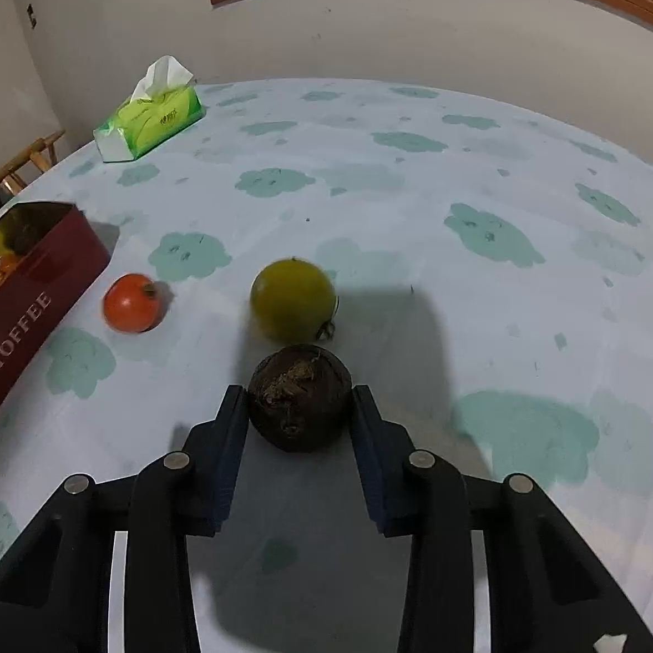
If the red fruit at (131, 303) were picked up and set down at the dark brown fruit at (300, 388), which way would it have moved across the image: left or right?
right
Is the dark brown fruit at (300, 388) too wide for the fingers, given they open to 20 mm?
yes
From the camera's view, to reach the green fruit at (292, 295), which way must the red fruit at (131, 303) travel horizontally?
right
